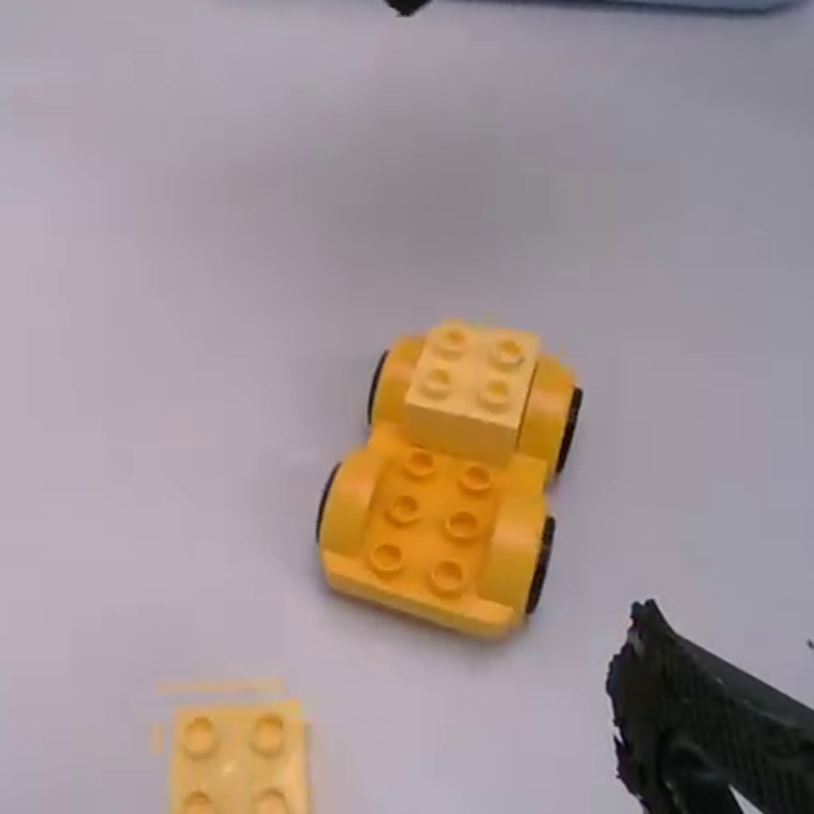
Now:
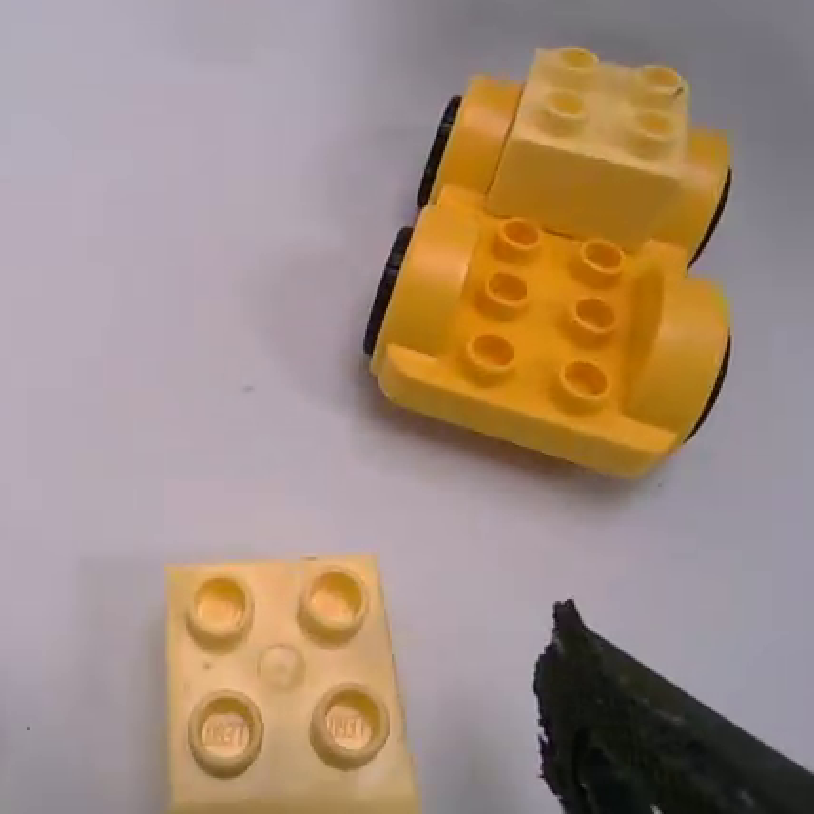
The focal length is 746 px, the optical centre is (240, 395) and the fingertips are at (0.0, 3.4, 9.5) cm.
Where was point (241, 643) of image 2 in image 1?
[212, 758]
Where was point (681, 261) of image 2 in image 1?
[545, 468]
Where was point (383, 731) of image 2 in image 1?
out of view
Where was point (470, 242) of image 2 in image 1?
[376, 476]
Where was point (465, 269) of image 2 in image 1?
[369, 498]
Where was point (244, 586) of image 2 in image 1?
[214, 723]
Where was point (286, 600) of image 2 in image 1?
[239, 732]
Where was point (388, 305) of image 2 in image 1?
[322, 521]
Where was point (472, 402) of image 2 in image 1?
[378, 590]
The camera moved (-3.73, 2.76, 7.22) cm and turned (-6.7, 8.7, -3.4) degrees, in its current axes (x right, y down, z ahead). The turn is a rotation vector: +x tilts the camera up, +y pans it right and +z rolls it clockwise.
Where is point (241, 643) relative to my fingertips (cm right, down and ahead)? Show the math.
Match in image 1: (212, 758)
Lens distortion: small
With the camera's turn undone = (212, 758) rotated by (6.7, -8.7, 3.4) degrees = (83, 656)
Disparity in x = 83 - 241 = -158 px
Pixels from centre = 83 - 240 = -157 px
Depth = (focal length · move right - pixels from centre · move ahead) / disparity = (746 · (-3.73) - (-157) · 7.22) / (-158) = (-2782.58 - (-1133.54)) / (-158) = -1649.04 / (-158) = 10.4 cm
Right of the camera = (x - centre x) · depth / focal length = (241 - 240) · 10.4 / 746 = 0.0 cm
Down from the camera = (y - centre y) · depth / focal length = (643 - 395) · 10.4 / 746 = 3.5 cm
Offset = (right, down, depth) - fingertips = (0.0, 3.5, 10.4) - (0.0, 3.4, 9.5) = (0.0, 0.1, 0.9) cm
Between the fingers? maybe
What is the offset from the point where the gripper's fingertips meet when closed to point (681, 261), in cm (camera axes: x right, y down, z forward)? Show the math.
Match in image 1: (545, 468)
Lens distortion: small
With the camera's turn undone = (545, 468) rotated by (6.7, -8.7, 3.4) degrees = (416, 393)
Disparity in x = 416 - 681 = -265 px
Pixels from centre = 416 - 240 = 176 px
Depth = (focal length · move right - pixels from centre · move ahead) / disparity = (746 · (-3.73) - 176 · 7.22) / (-265) = (-2782.58 - 1270.72) / (-265) = -4053.3 / (-265) = 15.3 cm
Right of the camera ≈ 9.2 cm
Down from the camera ≈ -2.8 cm
Offset = (right, down, depth) - fingertips = (9.2, -2.8, 15.3) - (0.0, 3.4, 9.5) = (9.2, -6.2, 5.8) cm
Between the fingers? no
